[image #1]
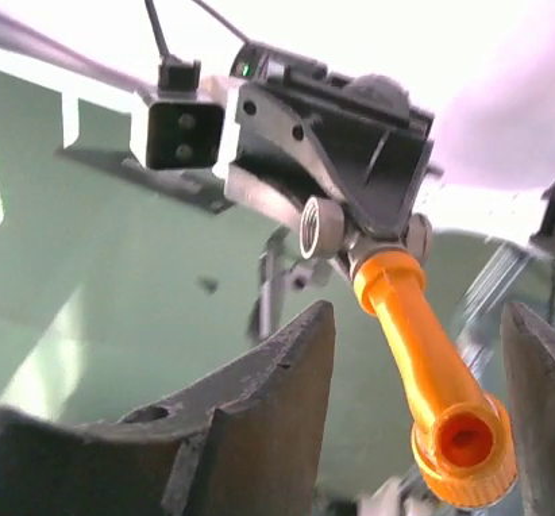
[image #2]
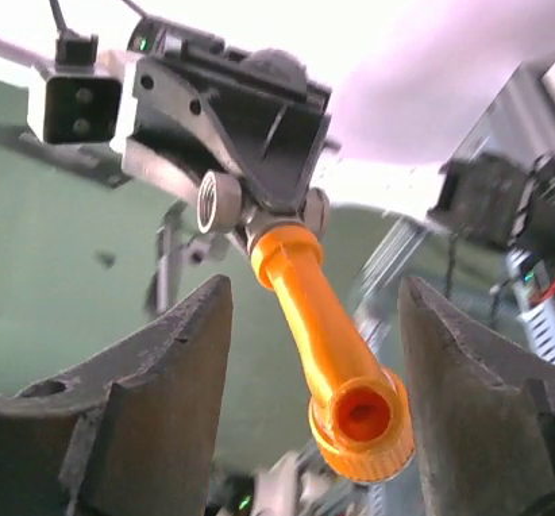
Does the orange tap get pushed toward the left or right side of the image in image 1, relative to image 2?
right
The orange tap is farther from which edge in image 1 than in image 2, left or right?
left
